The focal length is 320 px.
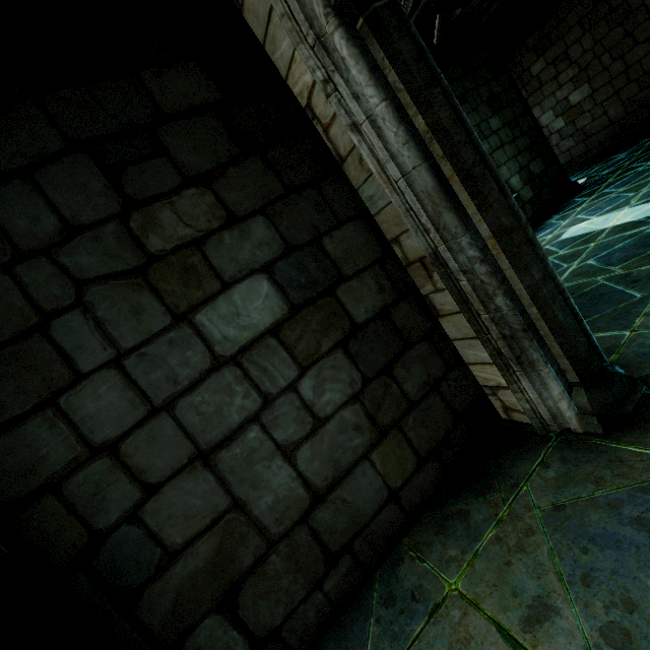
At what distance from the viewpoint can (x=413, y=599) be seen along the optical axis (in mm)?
1890

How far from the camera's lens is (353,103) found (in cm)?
200

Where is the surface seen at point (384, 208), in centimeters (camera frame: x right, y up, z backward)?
(43, 85, -238)

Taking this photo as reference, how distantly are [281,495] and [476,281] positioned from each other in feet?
6.09

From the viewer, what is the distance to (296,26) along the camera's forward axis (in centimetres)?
197

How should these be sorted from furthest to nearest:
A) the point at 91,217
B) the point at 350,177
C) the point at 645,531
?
the point at 350,177
the point at 91,217
the point at 645,531

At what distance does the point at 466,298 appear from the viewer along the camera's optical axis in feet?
7.25

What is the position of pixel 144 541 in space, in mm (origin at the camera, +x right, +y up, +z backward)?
(-977, -1175, -1761)

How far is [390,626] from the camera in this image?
184 centimetres

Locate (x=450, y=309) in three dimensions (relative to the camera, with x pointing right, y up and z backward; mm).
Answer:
(949, 119, -2459)

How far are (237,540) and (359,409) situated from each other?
108cm

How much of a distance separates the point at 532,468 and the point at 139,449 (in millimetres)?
2450

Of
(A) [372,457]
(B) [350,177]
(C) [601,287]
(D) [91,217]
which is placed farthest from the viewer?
(C) [601,287]

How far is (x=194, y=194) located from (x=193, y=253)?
1.26 feet

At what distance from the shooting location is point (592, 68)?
9070mm

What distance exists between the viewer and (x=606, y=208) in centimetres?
577

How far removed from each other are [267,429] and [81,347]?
3.72 feet

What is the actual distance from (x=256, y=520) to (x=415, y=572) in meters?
1.05

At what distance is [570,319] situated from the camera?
2.11 meters

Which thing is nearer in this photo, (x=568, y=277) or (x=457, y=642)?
(x=457, y=642)

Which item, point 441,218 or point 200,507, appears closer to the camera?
point 200,507

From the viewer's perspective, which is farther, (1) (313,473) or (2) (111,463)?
(1) (313,473)

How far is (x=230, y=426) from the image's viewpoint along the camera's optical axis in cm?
198
